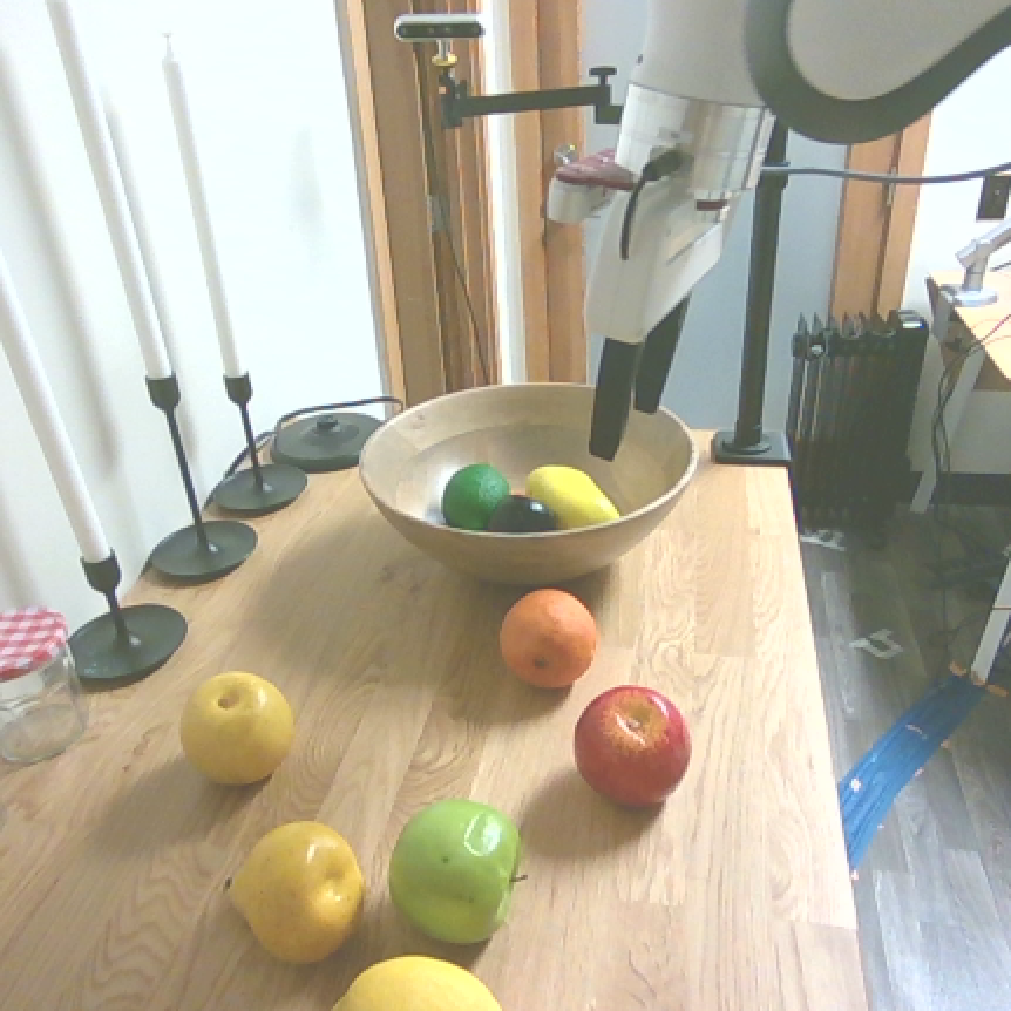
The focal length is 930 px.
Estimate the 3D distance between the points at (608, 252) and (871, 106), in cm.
14.9
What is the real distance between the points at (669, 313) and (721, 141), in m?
0.149
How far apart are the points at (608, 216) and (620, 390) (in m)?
0.118
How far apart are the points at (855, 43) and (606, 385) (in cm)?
24.3
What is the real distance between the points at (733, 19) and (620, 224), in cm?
11.7
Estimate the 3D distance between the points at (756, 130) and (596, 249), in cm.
11.5
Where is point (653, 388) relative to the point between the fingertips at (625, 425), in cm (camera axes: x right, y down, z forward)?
2.4, -2.9, 2.1
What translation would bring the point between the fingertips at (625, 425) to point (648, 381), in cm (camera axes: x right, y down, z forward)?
2.0, -3.4, 2.0
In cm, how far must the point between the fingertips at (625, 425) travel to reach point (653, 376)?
4.7
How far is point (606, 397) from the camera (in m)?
0.595
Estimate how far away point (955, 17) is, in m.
0.380
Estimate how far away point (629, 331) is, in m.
0.523
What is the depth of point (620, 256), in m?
0.507
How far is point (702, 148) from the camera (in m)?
0.519
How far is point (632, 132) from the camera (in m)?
0.537
